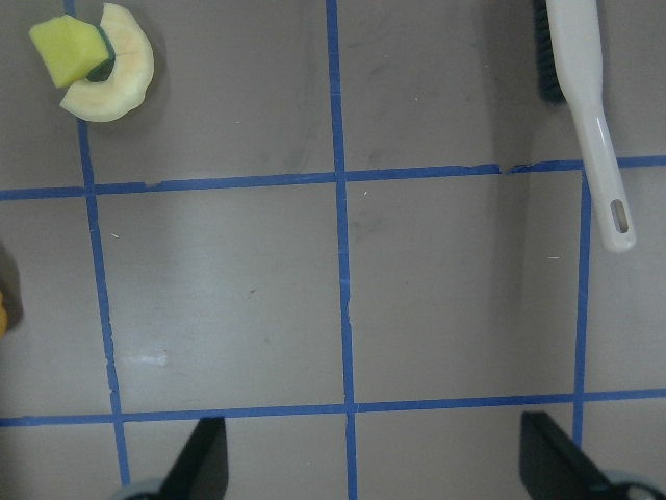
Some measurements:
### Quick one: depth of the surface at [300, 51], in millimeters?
around 447mm

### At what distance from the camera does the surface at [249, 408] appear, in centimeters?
around 50.5cm

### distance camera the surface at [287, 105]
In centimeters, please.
around 45.5cm

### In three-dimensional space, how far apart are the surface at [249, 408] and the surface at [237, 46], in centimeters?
around 36.1cm

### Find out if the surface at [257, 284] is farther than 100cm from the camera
no

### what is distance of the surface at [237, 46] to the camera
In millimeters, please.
around 447mm

